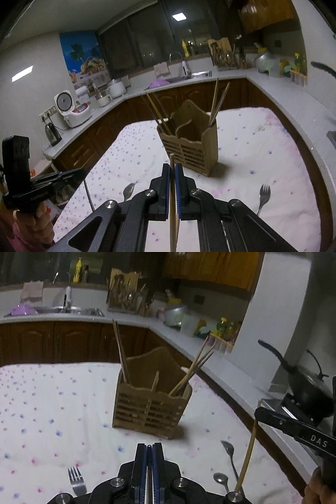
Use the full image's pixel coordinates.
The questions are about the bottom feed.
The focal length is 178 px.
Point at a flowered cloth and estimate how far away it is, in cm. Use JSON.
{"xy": [26, 433], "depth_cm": 30.7}
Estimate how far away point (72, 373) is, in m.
0.528
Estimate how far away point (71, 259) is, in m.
1.218
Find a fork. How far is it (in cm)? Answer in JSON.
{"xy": [76, 481], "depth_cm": 26.5}
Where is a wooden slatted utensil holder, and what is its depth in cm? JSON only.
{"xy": [151, 408], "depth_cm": 36.7}
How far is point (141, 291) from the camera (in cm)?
145.4
